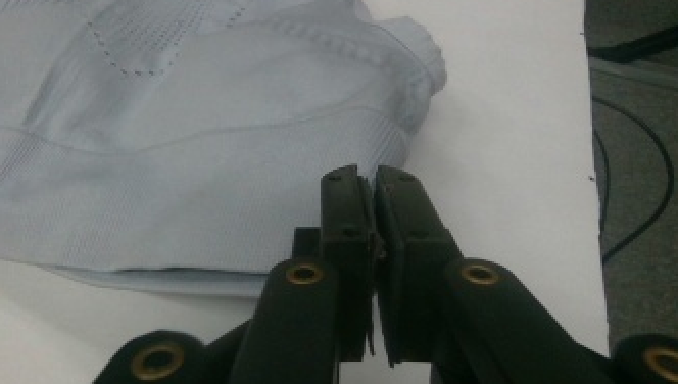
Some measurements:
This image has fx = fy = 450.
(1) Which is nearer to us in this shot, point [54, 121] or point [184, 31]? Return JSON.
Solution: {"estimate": "point [54, 121]"}
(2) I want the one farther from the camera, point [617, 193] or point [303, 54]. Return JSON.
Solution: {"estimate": "point [617, 193]"}
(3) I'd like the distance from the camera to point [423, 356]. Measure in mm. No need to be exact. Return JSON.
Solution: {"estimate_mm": 80}
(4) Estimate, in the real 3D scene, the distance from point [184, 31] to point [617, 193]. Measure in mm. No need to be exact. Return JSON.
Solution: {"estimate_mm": 1108}
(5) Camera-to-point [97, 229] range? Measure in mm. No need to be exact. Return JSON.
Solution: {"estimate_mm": 173}
